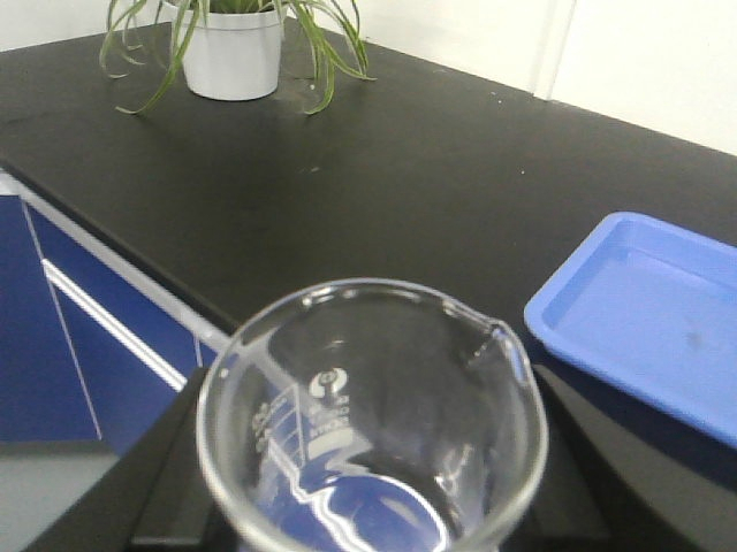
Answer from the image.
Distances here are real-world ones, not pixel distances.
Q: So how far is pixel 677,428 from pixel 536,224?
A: 27.7 centimetres.
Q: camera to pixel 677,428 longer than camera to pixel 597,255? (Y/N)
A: N.
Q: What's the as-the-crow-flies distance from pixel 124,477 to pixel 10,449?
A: 131.9 centimetres.
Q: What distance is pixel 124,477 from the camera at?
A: 8.3 centimetres.
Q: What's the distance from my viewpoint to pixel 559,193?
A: 71.4 centimetres.
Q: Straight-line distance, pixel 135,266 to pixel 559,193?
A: 49.8 centimetres.
